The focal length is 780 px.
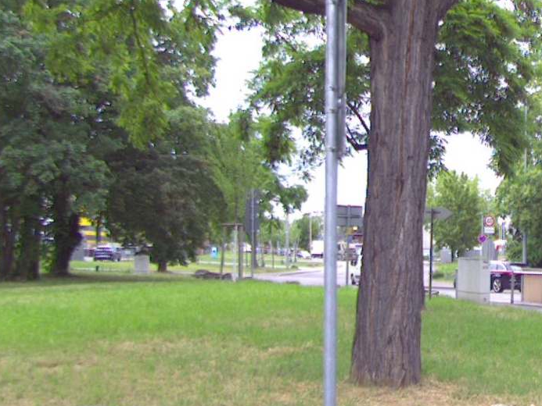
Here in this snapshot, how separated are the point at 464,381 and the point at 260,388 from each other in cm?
203

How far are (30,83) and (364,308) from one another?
19389mm

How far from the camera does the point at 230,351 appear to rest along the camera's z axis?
9835mm

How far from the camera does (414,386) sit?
726cm

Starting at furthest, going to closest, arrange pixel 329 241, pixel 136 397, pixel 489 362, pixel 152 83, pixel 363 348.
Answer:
pixel 152 83, pixel 489 362, pixel 363 348, pixel 136 397, pixel 329 241

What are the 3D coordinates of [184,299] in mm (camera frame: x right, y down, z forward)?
(-1805, 2031, 17616)

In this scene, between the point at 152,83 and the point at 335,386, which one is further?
the point at 152,83

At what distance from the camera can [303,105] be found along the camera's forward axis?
47.5 ft

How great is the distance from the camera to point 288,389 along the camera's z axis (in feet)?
24.3

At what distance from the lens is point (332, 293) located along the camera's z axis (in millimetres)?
4636

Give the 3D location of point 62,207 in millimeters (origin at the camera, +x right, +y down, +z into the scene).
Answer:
(-7540, 242, 31751)

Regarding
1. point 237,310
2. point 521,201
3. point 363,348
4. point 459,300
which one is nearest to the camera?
point 363,348

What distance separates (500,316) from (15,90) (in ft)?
57.5

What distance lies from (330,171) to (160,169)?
1014 inches

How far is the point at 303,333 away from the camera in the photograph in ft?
37.4

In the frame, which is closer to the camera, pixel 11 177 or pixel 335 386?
pixel 335 386

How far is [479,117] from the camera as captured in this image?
52.4 ft

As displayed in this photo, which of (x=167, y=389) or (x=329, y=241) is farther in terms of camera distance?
(x=167, y=389)

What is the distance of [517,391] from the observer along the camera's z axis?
7125 millimetres

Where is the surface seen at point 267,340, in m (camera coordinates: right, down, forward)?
(-0.03, 1.82, 10.89)

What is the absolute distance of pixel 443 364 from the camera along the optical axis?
7.97 m

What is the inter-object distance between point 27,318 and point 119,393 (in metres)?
6.91

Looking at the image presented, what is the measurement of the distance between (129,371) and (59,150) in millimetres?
17706
